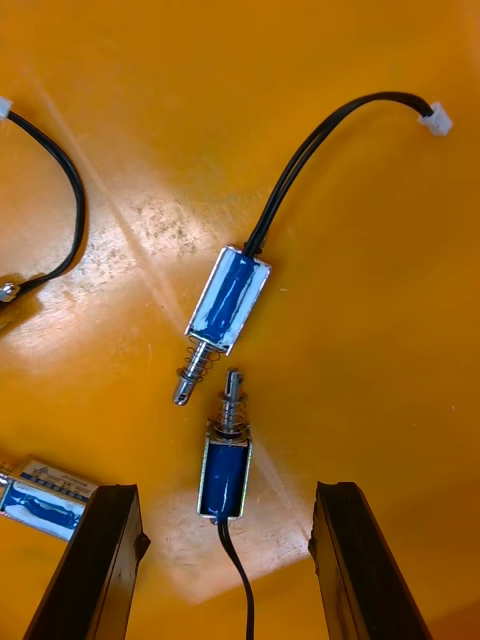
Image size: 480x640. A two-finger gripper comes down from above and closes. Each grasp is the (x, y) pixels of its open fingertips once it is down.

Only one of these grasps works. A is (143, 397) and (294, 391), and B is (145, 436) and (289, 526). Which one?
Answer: B

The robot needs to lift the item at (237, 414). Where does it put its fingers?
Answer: [[170, 473], [278, 478]]

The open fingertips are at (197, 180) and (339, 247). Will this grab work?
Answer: Yes

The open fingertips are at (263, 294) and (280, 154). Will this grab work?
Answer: No

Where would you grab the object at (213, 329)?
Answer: [[220, 189], [314, 279]]

